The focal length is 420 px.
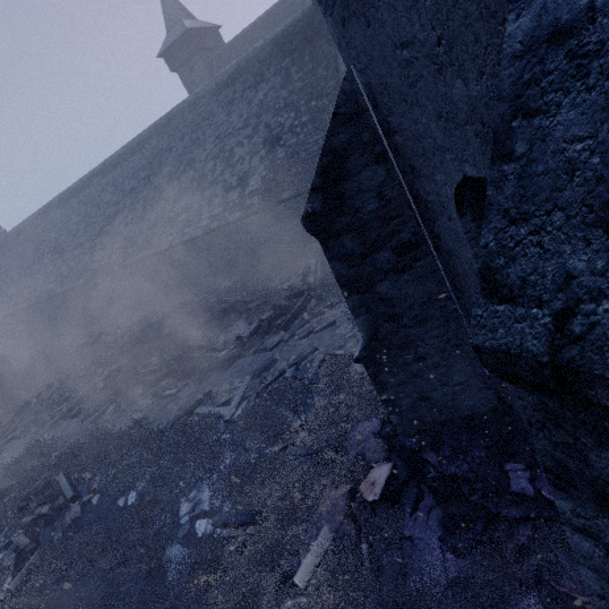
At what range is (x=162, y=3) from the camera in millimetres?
32840

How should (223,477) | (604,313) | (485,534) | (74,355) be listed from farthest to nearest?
1. (74,355)
2. (223,477)
3. (485,534)
4. (604,313)

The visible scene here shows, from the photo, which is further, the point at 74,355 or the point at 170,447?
the point at 74,355

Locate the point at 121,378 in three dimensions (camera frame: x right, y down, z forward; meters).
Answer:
(-6.25, 2.46, 14.82)

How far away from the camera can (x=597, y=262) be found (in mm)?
1137

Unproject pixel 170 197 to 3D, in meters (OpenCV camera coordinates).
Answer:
(-6.87, -5.58, 21.21)

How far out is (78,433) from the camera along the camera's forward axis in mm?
13657

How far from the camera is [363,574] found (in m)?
5.29

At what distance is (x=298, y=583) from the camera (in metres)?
5.59

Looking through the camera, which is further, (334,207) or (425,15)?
(334,207)

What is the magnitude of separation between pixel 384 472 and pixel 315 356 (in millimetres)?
4761

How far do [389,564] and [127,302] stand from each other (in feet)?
76.6

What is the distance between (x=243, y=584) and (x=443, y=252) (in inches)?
193

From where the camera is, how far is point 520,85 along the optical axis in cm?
142

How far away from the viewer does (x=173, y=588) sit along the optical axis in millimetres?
6653

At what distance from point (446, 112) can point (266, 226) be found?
14459 mm

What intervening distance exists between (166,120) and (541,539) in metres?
25.7

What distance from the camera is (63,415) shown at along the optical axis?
49.5 ft

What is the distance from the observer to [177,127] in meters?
22.8

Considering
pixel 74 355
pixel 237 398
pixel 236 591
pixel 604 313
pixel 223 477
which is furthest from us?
pixel 74 355

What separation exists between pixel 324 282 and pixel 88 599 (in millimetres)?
9255

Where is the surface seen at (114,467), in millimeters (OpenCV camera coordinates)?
(-4468, 3748, 10378)

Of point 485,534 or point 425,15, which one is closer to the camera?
point 425,15
